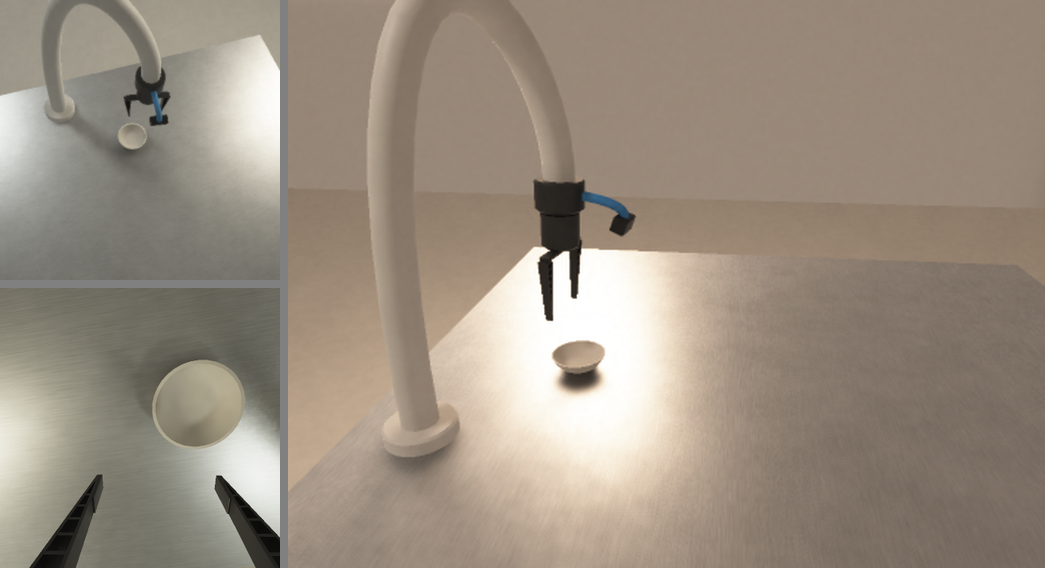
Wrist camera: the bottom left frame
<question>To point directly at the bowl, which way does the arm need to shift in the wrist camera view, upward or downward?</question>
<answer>up</answer>
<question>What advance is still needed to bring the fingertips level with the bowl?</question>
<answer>7.0 cm</answer>
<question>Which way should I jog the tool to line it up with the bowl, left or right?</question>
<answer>right</answer>
